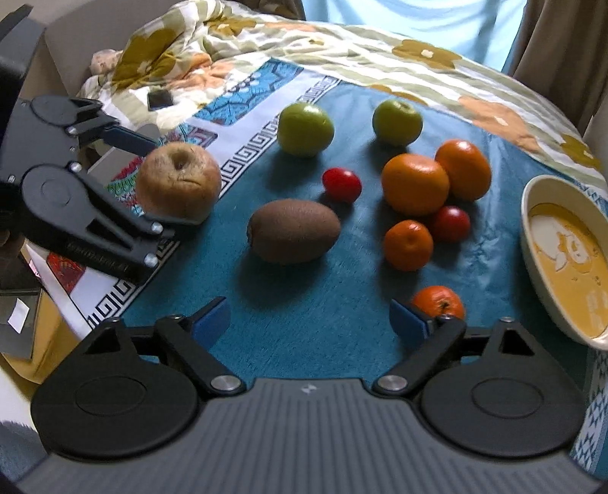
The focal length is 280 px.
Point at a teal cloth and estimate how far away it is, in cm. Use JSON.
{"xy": [317, 318], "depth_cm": 18.7}
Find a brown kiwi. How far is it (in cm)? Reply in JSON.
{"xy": [288, 230], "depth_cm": 18.6}
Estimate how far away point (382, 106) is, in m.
0.26
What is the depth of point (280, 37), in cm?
91.0
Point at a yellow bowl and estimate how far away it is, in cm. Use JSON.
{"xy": [545, 189], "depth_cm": 22.6}
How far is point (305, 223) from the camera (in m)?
0.19
